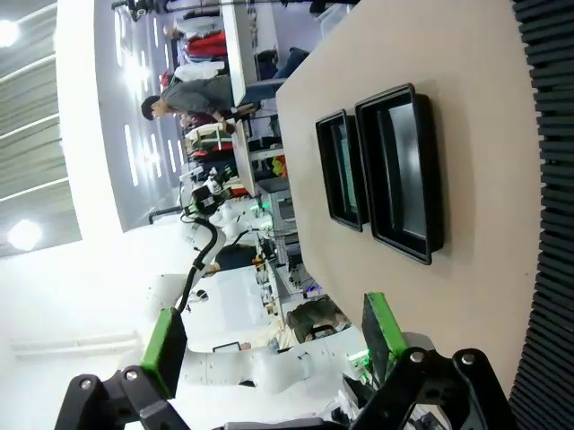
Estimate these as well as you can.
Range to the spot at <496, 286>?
10.2 in
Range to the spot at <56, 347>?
163.4 in
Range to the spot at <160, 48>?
242.3 in
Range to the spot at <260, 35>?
156.4 in
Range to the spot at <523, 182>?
8.3 in
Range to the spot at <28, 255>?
149.8 in
